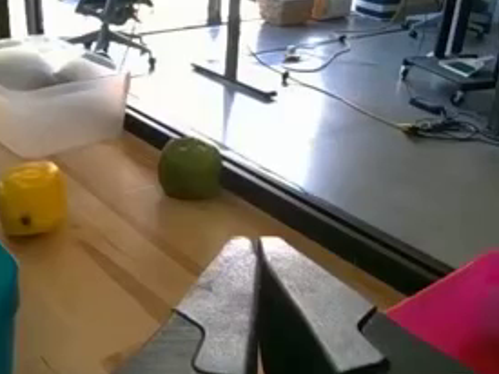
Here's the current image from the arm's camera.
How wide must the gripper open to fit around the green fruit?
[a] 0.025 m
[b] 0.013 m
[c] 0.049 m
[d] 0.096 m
c

